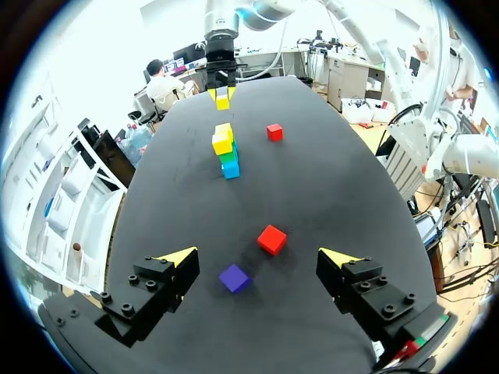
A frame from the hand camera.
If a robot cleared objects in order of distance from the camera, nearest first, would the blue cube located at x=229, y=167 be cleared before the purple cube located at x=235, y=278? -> no
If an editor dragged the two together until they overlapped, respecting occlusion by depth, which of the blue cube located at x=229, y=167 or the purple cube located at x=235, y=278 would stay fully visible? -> the purple cube
